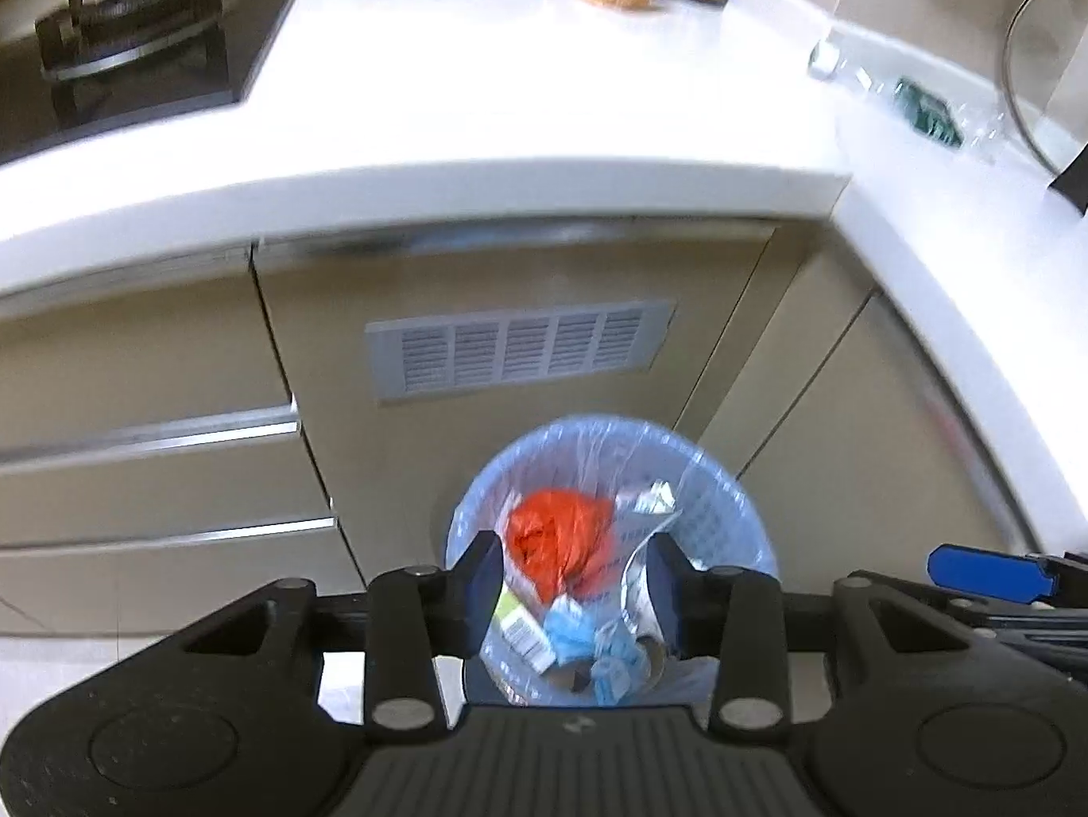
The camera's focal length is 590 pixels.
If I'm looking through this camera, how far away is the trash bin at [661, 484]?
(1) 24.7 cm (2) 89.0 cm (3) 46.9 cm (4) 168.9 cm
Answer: 3
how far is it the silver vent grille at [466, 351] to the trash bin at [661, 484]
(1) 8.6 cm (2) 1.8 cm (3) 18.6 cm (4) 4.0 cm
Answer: 3
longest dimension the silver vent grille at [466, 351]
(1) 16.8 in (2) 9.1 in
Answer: 2
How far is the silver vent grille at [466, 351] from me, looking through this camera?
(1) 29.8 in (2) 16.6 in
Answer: 2
